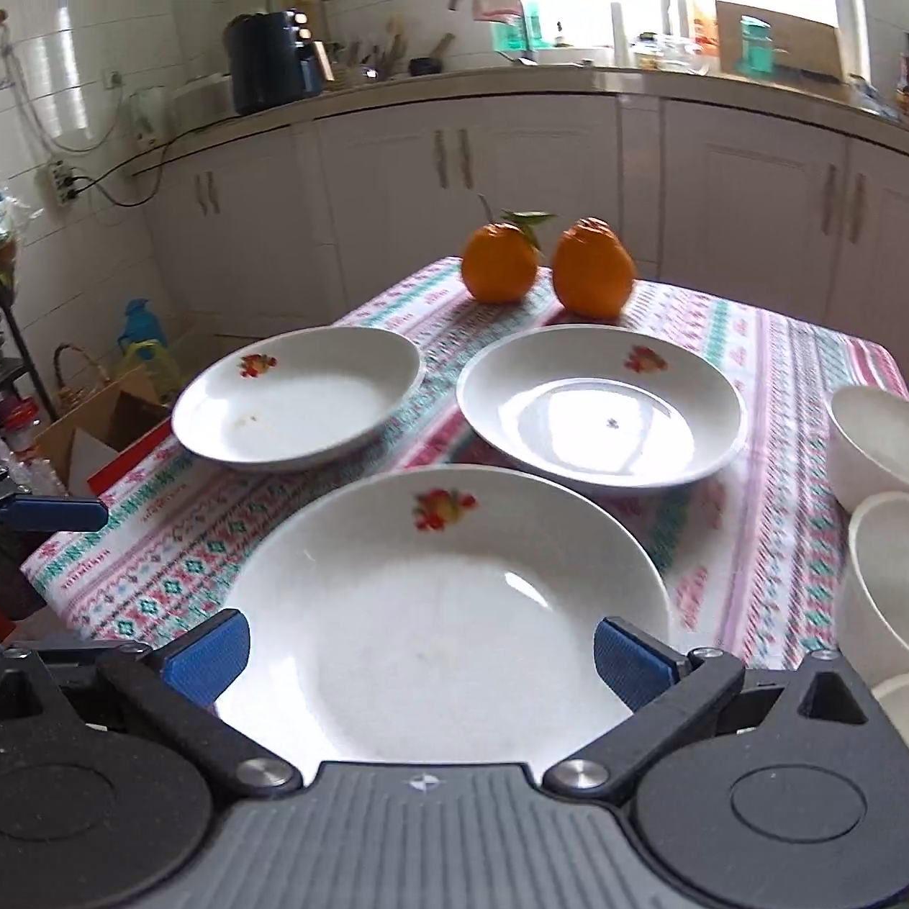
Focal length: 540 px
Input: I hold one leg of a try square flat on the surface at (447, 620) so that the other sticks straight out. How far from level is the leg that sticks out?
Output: ~88°
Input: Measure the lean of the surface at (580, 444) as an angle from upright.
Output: ~89°
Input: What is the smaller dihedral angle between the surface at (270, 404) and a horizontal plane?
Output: ~4°
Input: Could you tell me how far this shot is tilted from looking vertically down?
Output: ~53°
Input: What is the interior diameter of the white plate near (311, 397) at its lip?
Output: ~6.7 inches
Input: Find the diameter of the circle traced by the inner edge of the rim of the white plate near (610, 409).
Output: ~6.7 inches
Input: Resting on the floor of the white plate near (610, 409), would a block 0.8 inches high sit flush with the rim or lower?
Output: yes
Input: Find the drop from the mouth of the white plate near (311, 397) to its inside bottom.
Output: ~1.1 inches
